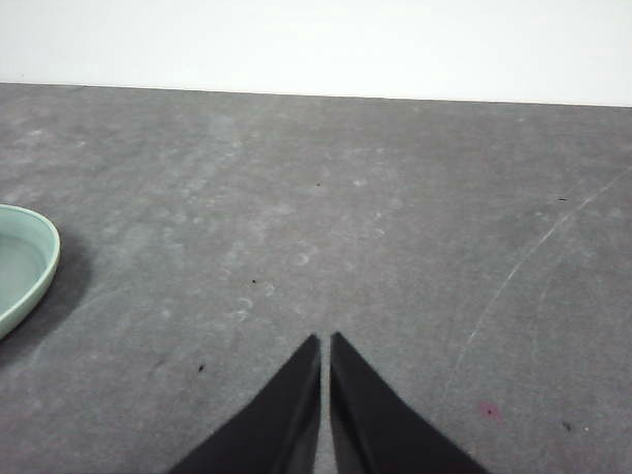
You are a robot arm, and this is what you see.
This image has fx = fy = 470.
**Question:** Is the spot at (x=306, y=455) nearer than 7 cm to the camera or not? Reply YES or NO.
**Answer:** NO

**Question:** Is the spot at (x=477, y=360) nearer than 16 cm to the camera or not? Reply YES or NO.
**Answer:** NO

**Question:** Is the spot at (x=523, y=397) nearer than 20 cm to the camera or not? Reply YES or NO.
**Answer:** NO

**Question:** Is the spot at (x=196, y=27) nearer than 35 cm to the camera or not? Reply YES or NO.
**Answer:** NO

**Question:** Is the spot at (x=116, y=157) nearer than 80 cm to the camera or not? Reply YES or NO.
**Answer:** YES

